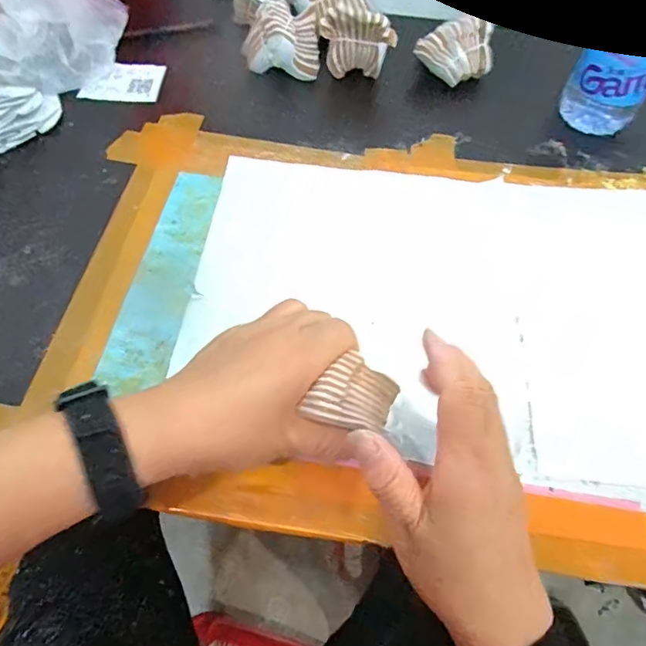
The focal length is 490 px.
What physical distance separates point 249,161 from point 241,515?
317 mm

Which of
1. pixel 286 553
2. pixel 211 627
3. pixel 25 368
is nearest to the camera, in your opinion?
pixel 25 368

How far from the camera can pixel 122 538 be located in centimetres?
50.8

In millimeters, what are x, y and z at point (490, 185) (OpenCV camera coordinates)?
(152, -125, 455)

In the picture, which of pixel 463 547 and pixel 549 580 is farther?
pixel 549 580

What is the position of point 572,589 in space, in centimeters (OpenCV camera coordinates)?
(48.0, 51.3, 93.8)

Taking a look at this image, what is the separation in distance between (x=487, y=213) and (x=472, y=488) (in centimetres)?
27.9

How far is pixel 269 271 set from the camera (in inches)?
15.85

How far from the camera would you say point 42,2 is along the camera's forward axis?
465mm

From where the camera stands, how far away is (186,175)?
1.517ft

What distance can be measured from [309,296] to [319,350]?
11.6cm

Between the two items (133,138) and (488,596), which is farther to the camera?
(133,138)

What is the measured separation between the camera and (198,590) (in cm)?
90.0

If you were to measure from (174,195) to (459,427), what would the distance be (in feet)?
1.085

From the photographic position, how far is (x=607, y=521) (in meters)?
0.317

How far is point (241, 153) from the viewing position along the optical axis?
47.4 cm

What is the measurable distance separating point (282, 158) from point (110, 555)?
1.418 ft

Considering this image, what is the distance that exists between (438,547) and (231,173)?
363mm

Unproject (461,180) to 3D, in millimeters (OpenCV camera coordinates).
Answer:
(128, -133, 464)

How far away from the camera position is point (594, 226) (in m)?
0.435

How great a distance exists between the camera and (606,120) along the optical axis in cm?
49.8

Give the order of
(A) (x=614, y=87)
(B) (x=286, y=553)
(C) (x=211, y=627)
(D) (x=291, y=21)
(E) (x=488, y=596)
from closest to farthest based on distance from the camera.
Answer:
1. (E) (x=488, y=596)
2. (A) (x=614, y=87)
3. (D) (x=291, y=21)
4. (C) (x=211, y=627)
5. (B) (x=286, y=553)
